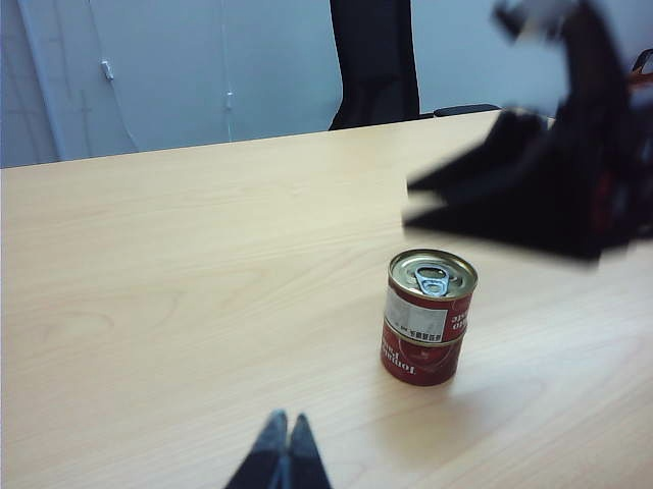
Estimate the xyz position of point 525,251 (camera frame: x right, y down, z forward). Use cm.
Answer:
(9.1, 0.3, 22.2)

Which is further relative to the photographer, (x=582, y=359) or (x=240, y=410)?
(x=582, y=359)

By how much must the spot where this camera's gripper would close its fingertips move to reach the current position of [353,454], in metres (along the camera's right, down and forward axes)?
(0.020, 0.080, 0.167)

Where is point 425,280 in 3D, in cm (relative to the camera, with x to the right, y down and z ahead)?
(5.5, 2.1, 28.2)

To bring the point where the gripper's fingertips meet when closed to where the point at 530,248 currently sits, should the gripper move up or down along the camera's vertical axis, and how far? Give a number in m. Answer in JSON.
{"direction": "up", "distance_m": 0.037}

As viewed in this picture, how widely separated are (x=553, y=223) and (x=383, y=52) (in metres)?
1.457

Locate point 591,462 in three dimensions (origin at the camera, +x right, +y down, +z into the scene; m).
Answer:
(0.144, 0.122, 0.260)

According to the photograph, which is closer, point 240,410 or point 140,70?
point 240,410

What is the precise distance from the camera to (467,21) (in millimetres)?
2223

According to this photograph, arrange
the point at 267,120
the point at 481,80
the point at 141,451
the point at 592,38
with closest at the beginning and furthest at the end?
1. the point at 592,38
2. the point at 141,451
3. the point at 267,120
4. the point at 481,80

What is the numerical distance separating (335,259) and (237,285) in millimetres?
97

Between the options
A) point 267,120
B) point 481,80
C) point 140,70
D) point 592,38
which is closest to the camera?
point 592,38

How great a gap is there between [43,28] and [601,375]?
195.0 centimetres

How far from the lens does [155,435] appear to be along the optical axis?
10.69 inches

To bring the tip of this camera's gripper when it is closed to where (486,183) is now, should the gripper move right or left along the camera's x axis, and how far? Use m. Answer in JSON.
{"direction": "right", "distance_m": 0.083}

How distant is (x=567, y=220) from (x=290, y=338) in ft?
0.688

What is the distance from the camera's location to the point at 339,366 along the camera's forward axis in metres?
0.321

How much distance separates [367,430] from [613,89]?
223 mm

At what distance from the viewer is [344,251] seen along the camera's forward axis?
45.7cm

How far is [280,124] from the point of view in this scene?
2.127 m

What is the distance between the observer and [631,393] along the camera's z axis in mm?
305

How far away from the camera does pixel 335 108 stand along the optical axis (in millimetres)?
2193

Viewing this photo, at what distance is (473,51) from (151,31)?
4.914 feet

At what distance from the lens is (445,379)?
12.16 inches

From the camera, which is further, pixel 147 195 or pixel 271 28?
pixel 271 28

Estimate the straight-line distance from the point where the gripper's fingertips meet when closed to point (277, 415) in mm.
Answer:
203

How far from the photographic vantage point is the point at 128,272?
417mm
